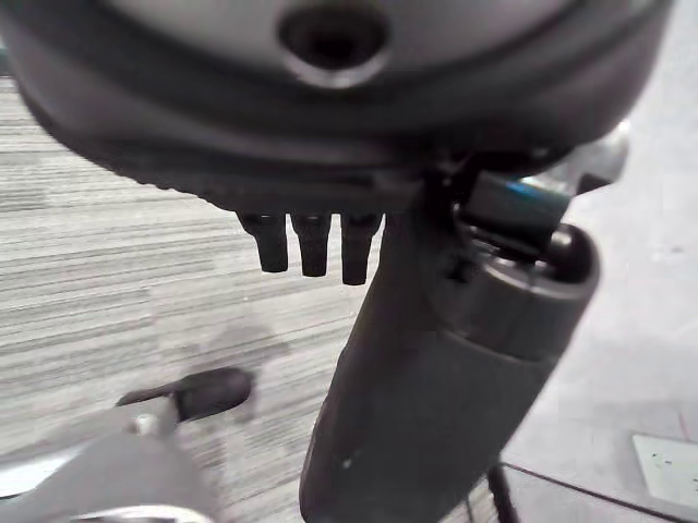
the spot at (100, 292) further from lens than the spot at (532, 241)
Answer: yes
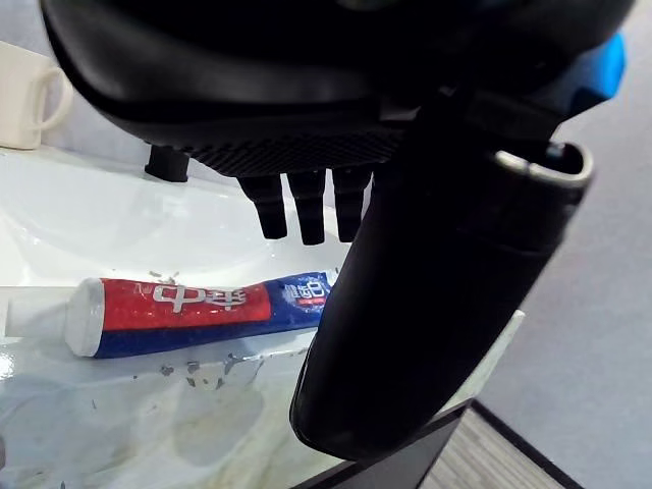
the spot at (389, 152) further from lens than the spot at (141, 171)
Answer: no
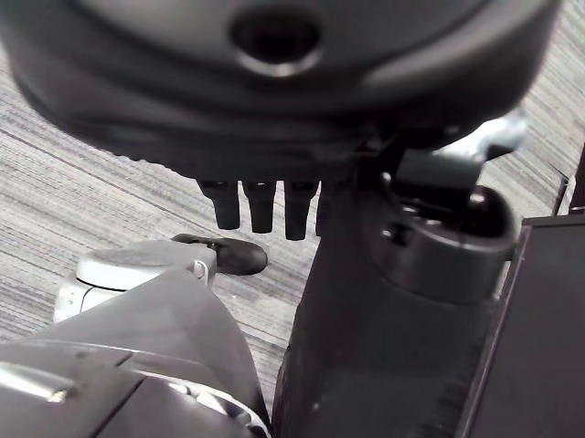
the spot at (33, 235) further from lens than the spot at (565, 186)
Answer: no
